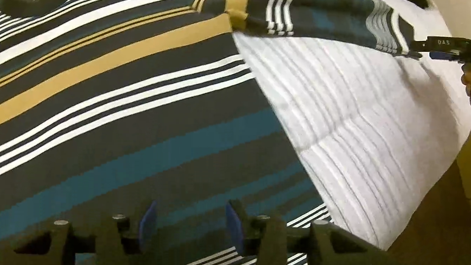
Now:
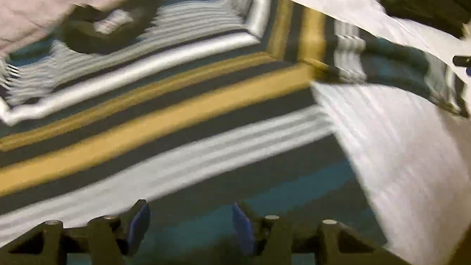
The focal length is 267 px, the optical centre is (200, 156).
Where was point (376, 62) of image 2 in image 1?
[314, 15]
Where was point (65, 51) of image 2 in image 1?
[2, 17]
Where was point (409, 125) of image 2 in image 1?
[349, 80]
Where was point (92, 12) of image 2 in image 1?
out of view
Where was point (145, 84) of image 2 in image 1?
[67, 41]
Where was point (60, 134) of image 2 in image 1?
out of view
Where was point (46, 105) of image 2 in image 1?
out of view
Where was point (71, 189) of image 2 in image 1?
out of view
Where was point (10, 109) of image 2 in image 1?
out of view
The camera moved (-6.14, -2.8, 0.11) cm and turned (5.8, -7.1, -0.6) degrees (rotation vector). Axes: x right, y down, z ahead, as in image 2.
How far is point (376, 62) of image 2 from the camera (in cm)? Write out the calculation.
In image 1: (314, 15)
Lens distortion: too large to triangulate
Depth by eye ≈ 33.3 cm
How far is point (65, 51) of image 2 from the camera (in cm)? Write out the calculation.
In image 1: (2, 17)
Lens distortion: too large to triangulate
Depth by eye ≈ 32.4 cm
